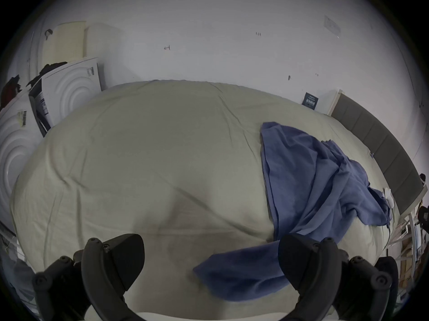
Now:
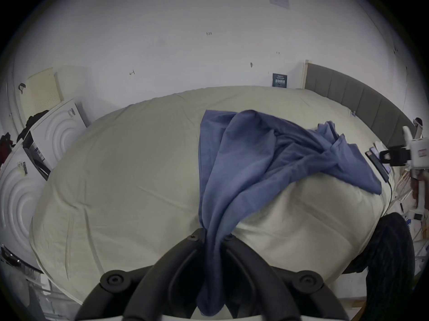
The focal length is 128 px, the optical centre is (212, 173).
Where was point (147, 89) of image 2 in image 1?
[177, 69]
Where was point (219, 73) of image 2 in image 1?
[255, 76]
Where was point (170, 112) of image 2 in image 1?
[206, 99]
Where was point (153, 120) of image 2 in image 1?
[185, 101]
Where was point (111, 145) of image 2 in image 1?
[127, 115]
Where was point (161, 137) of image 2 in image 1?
[198, 123]
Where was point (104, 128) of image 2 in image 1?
[121, 95]
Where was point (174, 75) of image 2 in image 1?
[210, 64]
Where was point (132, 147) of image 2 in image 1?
[157, 124]
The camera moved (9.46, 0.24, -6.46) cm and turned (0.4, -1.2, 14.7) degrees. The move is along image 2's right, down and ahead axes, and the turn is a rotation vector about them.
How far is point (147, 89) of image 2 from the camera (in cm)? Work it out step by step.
In image 1: (177, 69)
Lens distortion: too large to triangulate
Depth by eye ≈ 81.7 cm
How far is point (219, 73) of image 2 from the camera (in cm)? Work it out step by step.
In image 1: (255, 76)
Lens distortion: too large to triangulate
Depth by eye ≈ 83.3 cm
